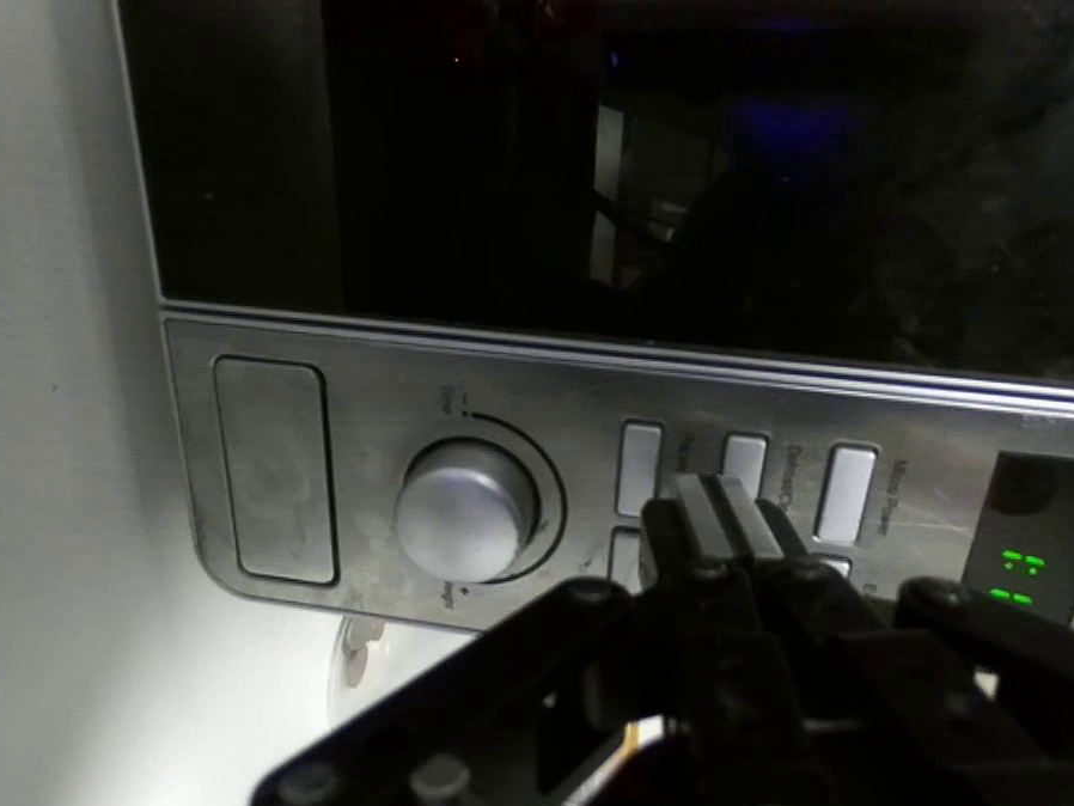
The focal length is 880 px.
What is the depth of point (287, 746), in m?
0.342
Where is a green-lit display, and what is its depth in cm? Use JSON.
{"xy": [1047, 538], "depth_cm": 17.9}
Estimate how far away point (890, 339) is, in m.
0.171
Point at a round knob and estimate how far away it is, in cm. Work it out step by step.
Pixel: (467, 507)
Edge pixels: (441, 579), (493, 446)
Size in the image = sqrt((493 - 441)^2 + (579 - 446)^2) = 143 px
True size ≈ 3.4 cm
Distance = focal length * true size / size in the image = 880 * 3.4 / 143 = 20.9 cm
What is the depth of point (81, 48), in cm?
18.8
